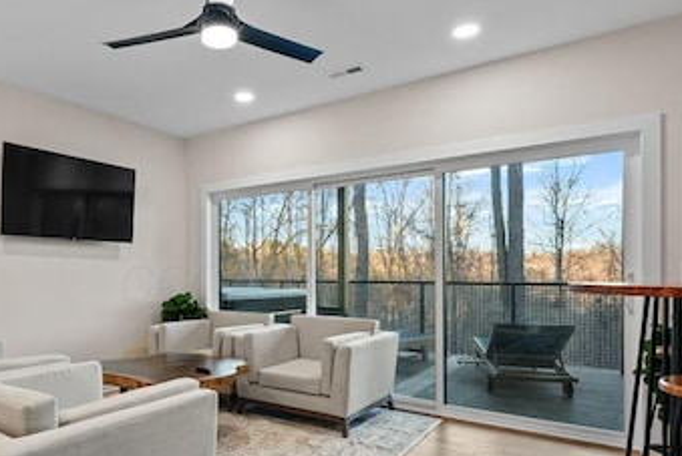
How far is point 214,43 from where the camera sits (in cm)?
245

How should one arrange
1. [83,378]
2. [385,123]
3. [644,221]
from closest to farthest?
[83,378]
[644,221]
[385,123]

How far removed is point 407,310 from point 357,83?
1.96m

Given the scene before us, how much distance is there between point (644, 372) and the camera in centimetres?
276

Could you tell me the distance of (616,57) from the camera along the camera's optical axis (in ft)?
12.3

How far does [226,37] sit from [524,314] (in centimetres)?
292

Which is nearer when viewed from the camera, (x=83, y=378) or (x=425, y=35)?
(x=83, y=378)

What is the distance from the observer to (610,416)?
370 cm

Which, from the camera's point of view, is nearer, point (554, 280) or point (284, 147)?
point (554, 280)

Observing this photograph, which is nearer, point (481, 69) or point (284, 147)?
point (481, 69)

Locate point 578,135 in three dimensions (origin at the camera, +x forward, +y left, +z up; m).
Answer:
(3.79, -1.52, 0.58)

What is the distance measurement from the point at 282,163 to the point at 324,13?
1948 mm

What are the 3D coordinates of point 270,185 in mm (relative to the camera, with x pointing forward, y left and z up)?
(5047, 770, 407)

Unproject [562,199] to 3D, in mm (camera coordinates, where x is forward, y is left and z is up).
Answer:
(3959, -1509, 164)

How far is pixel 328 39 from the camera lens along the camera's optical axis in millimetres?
3525

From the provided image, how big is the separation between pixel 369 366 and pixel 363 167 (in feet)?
5.76

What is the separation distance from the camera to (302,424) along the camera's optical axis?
3604 mm

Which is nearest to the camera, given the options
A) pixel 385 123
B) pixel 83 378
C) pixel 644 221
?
pixel 83 378

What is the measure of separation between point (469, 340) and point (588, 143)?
1627 millimetres

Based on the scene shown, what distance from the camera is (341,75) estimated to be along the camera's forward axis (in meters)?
4.14

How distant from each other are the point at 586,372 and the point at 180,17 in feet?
12.0

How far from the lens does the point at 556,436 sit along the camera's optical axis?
3.69 meters

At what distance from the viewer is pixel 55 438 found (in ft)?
4.22
